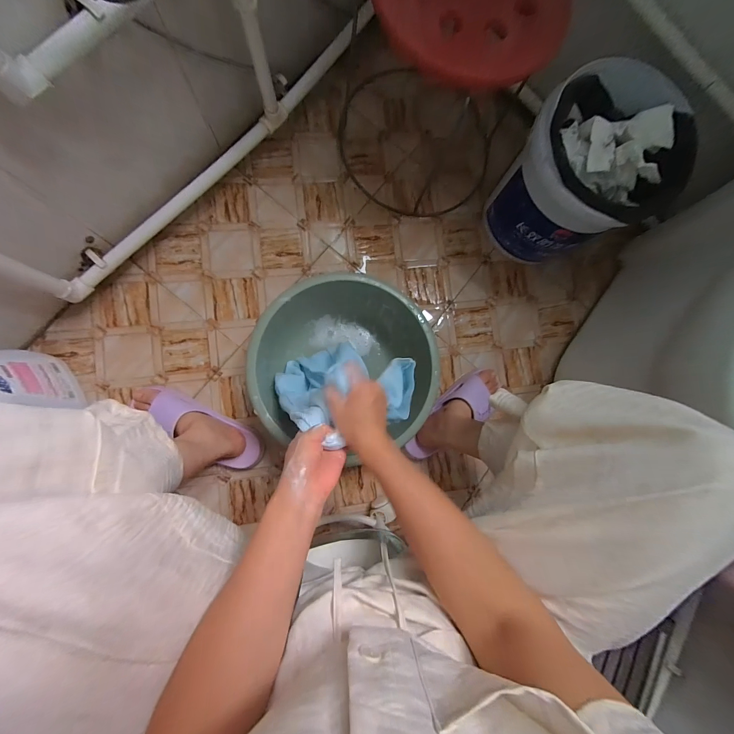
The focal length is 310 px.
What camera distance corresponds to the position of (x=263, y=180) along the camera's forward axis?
686mm

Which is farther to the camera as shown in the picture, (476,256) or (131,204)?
(476,256)

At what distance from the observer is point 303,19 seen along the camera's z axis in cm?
67.3

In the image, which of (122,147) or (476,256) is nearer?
(122,147)

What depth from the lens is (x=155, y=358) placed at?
630 mm

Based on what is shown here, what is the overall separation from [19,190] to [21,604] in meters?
0.555

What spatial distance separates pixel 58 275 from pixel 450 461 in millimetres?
842

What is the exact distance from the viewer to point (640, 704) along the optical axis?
555 millimetres

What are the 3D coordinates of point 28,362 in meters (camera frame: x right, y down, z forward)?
(-0.566, -0.007, 0.519)

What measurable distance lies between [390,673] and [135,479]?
304 mm

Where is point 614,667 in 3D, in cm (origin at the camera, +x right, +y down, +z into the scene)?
(44.4, 53.9, 55.8)

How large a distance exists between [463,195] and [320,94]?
397 mm

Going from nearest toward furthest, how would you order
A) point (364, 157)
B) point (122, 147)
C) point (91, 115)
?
point (91, 115), point (122, 147), point (364, 157)

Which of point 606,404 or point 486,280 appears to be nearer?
point 606,404

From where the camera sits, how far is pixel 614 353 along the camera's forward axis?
2.049 feet

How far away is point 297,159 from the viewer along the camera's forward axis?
0.697m

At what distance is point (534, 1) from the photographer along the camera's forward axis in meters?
0.444

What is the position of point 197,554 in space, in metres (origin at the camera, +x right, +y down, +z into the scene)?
(-0.177, 0.196, 0.324)

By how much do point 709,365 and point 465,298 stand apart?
0.425 metres

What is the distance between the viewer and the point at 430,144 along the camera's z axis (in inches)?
29.25

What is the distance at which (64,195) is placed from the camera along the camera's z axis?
0.491m

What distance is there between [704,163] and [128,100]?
1.016 meters

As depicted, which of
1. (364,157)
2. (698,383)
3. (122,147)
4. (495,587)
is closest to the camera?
(495,587)
